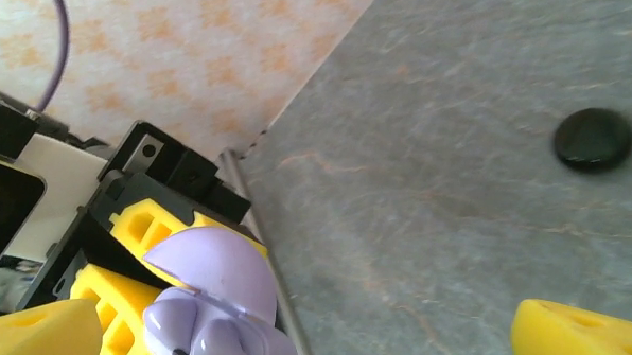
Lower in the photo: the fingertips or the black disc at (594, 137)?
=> The fingertips.
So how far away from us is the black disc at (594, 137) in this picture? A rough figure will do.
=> Around 0.29 metres.
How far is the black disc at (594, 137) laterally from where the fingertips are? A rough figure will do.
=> 0.20 metres right.
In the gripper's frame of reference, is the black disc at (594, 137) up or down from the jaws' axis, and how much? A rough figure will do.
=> 0.04 metres down.
